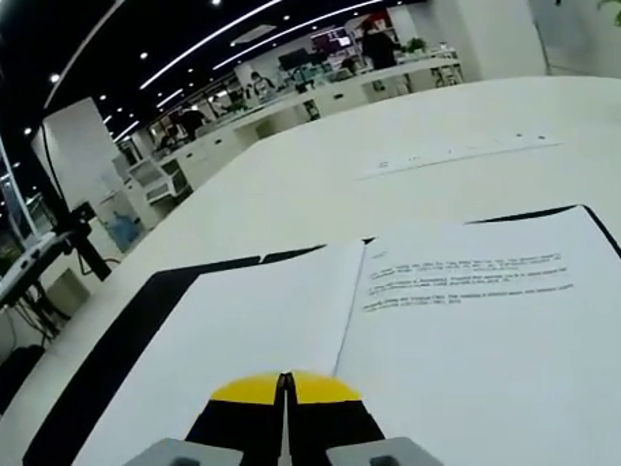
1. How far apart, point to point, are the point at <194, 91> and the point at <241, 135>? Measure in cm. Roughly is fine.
388 cm
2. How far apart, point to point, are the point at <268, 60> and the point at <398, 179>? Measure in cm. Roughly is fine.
647 cm
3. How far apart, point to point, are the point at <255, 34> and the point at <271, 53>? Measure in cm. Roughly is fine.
60 cm
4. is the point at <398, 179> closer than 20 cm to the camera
no
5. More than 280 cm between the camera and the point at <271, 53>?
yes
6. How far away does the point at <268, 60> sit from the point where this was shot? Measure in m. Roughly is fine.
5.50 m
